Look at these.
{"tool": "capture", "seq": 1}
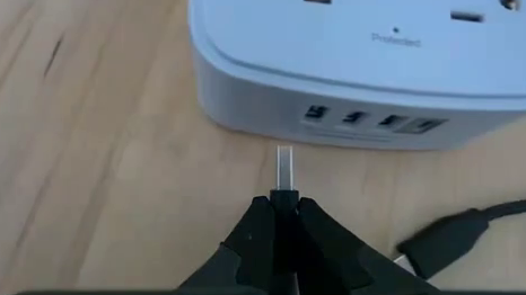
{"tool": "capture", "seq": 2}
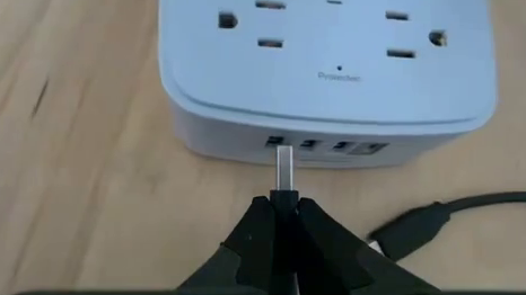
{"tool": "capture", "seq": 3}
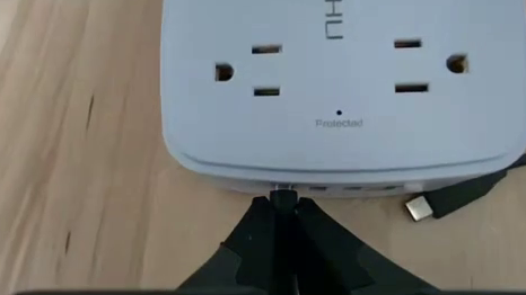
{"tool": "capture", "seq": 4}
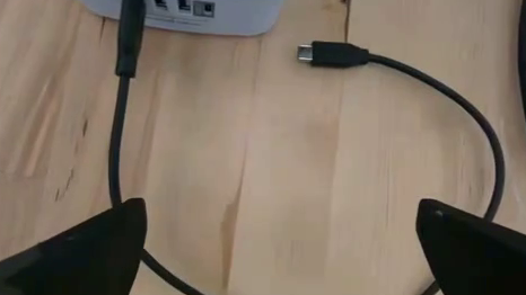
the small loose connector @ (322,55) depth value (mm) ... 184
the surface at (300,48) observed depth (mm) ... 185
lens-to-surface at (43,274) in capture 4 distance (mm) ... 60
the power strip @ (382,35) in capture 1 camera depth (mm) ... 78
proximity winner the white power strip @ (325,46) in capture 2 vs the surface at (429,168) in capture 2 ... white power strip @ (325,46) in capture 2
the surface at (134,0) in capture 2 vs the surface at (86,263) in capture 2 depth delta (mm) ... 32
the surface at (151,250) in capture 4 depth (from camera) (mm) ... 161
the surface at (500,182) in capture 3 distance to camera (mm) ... 135
